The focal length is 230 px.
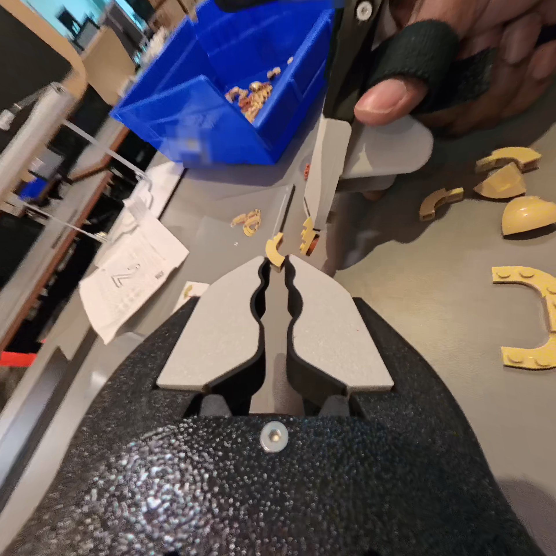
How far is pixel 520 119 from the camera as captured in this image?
145 mm

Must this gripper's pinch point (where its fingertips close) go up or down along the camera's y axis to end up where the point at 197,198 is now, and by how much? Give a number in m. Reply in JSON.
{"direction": "up", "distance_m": 0.103}

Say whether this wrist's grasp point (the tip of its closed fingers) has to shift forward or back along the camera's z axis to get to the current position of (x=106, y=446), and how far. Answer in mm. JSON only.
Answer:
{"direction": "back", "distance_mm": 92}

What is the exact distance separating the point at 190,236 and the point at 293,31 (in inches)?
11.86

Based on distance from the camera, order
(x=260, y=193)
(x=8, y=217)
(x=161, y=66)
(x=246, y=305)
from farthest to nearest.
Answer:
1. (x=8, y=217)
2. (x=161, y=66)
3. (x=260, y=193)
4. (x=246, y=305)

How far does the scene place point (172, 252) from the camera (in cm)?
30.1

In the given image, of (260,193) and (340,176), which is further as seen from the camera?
(260,193)

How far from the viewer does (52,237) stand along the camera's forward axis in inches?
55.98

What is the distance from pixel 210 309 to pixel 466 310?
0.128 meters

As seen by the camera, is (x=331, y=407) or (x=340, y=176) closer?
(x=331, y=407)

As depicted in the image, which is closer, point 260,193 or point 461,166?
point 461,166

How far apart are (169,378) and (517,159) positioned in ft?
0.655

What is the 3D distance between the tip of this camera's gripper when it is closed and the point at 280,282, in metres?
0.053

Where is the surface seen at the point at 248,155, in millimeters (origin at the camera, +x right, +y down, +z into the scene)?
(-33, -140, 266)

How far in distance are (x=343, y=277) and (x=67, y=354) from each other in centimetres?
42.8

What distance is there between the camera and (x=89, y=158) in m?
1.560

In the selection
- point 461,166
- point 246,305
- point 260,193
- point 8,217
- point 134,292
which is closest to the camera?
point 246,305

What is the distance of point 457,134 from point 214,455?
0.212 meters

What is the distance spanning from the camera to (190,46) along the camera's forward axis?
392mm

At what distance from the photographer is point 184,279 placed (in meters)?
0.263

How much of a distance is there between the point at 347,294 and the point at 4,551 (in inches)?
17.47

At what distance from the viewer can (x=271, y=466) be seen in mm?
45

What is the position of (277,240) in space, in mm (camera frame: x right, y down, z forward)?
(0, -24, 149)

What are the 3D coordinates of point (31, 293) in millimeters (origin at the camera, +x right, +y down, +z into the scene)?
(-1227, 76, 1159)

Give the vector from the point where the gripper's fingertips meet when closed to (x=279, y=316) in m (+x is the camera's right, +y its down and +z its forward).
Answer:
(0.002, 0.041, 0.038)

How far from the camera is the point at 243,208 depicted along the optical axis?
259 mm

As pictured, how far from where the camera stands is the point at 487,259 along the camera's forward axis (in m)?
0.125
